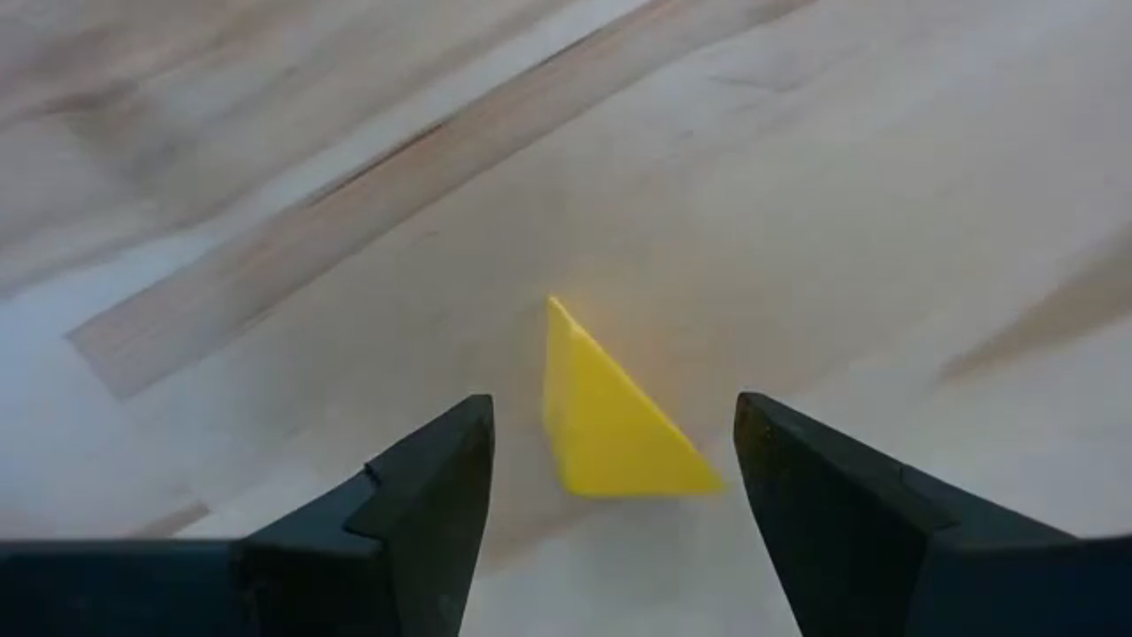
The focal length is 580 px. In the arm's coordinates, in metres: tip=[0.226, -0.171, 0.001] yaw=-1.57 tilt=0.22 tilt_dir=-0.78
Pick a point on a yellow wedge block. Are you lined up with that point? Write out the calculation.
Yellow wedge block: at (611, 425)
Where the gripper would land: (623, 423)
Gap right in the image ~ -0.005 m
Gap up in the image ~ 0.004 m
Image right, in the arm's axes = (cos(yaw), sin(yaw)) = (cos(-1.57), sin(-1.57)) = (0.001, -1.000)
Image up, in the arm's axes = (-sin(yaw), cos(yaw)) = (1.000, 0.001)
Move = gap right * image right + gap up * image up = -0.005 * (0.001, -1.000) + 0.004 * (1.000, 0.001) = (0.004, 0.005) m
Target = tip + move = (0.226, -0.171) + (0.004, 0.005) = (0.230, -0.166) m
Distance to move = sqrt(0.004**2 + 0.005**2) = 0.006 m
Lined up (within 0.02 m)? 0.006 < 0.02, so yes
